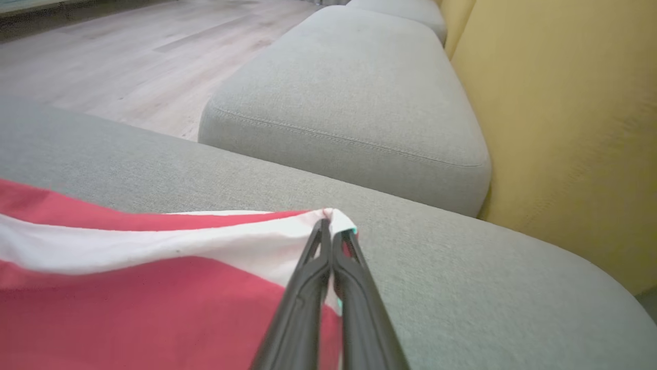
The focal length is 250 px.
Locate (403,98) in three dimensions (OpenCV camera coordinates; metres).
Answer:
(0.151, -0.217, 0.509)

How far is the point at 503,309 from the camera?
0.210m

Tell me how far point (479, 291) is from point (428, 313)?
0.196 ft

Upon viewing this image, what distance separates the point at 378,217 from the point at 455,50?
1.263 m

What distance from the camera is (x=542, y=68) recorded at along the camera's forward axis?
1.414 feet

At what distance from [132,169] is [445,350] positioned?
0.327 meters

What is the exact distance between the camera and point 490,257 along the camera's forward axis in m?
0.254

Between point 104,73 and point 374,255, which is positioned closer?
point 374,255

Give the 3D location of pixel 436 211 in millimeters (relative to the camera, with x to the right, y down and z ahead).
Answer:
(129, 8, 305)

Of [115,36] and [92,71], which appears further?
[115,36]

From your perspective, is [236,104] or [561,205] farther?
[236,104]

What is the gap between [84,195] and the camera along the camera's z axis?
22.0cm

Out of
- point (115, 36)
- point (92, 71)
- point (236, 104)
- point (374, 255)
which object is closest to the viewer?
point (374, 255)

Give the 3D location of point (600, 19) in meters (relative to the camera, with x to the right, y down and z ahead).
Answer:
(0.384, -0.264, 0.326)

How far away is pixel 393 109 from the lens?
474 mm

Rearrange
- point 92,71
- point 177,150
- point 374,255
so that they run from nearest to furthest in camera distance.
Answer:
point 374,255, point 177,150, point 92,71

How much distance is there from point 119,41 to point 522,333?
219.4 cm

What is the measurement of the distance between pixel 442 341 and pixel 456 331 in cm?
1.6

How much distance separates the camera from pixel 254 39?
176.4 cm

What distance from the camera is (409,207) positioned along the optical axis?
0.297 metres

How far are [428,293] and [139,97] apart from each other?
4.438 feet

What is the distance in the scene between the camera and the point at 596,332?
21.1 centimetres

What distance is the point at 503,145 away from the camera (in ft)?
1.581
